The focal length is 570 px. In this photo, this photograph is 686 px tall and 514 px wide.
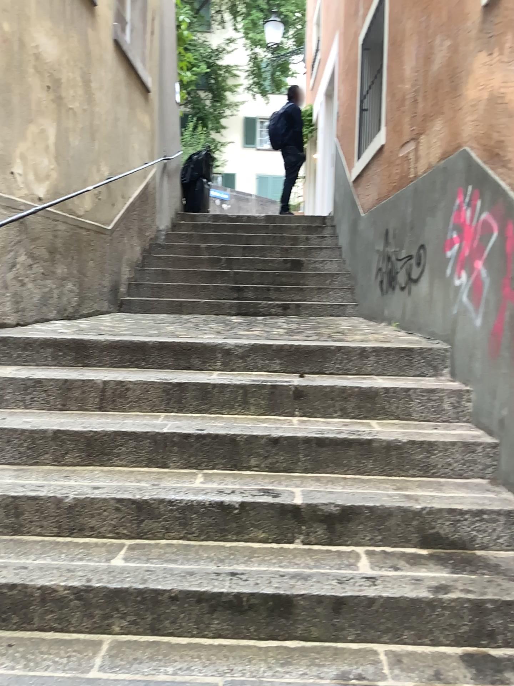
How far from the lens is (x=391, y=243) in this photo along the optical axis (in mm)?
4004

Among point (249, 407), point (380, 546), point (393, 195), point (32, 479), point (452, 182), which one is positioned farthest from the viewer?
point (393, 195)

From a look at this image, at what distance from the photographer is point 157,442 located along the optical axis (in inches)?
92.5

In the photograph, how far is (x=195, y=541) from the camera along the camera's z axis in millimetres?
1985

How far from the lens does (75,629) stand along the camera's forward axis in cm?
173

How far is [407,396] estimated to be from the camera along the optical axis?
2.65 meters

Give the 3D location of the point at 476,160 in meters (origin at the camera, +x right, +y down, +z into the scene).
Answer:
(0.97, -0.77, 2.51)

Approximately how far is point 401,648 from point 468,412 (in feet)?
3.74

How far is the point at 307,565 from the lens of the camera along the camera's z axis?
6.12ft

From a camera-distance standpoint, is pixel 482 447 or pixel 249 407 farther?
pixel 249 407

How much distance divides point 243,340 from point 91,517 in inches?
54.8

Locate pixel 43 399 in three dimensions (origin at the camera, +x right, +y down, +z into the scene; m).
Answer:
(-0.96, 0.29, 2.57)

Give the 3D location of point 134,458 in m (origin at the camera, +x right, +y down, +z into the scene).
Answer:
(-0.50, 0.50, 2.31)

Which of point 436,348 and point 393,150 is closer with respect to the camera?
point 436,348

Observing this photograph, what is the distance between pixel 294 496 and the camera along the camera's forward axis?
2.05 m

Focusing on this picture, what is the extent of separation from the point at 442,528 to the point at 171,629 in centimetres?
99

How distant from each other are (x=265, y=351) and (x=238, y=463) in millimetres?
814

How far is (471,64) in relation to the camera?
2.64 m

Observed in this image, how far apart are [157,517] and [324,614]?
0.66 meters

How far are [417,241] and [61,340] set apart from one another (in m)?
2.11

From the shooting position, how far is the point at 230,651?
167 centimetres

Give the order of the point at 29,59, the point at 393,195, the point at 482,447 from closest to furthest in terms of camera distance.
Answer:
1. the point at 482,447
2. the point at 29,59
3. the point at 393,195
